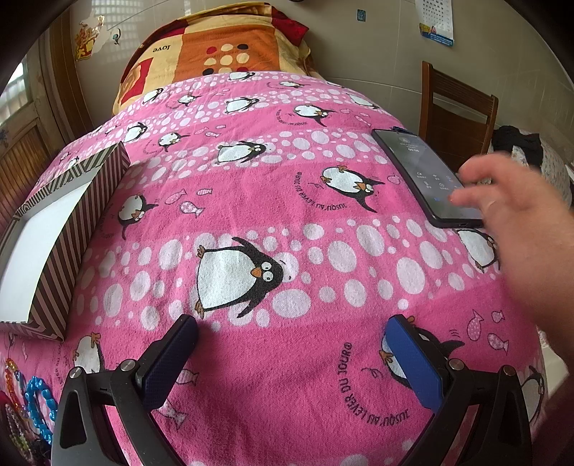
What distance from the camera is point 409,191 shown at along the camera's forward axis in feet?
0.56

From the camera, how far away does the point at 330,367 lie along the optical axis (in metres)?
0.09

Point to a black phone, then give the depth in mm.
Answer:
(426, 176), 175 mm

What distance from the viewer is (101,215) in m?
0.16

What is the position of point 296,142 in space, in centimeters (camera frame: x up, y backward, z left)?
(11.6, -20.9, -0.8)

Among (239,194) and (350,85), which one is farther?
(350,85)

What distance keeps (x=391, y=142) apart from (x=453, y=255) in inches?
6.07

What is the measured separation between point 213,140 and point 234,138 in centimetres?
2.6

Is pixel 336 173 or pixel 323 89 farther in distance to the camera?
pixel 323 89

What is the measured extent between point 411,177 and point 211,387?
0.22 metres

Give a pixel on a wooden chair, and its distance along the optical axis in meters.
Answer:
[452,132], 0.563 meters

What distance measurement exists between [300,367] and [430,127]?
32.94 inches

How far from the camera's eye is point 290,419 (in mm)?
78

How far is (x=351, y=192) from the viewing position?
16.6cm

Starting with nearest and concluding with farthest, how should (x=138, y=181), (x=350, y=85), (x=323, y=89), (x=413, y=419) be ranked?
(x=413, y=419) < (x=138, y=181) < (x=323, y=89) < (x=350, y=85)

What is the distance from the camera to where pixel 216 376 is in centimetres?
9.0

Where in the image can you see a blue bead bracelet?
(39, 405)

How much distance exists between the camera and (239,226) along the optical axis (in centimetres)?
14.6

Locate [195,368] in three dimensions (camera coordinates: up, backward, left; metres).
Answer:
(-0.056, -0.092, 0.046)

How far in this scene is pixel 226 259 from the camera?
5.14 inches
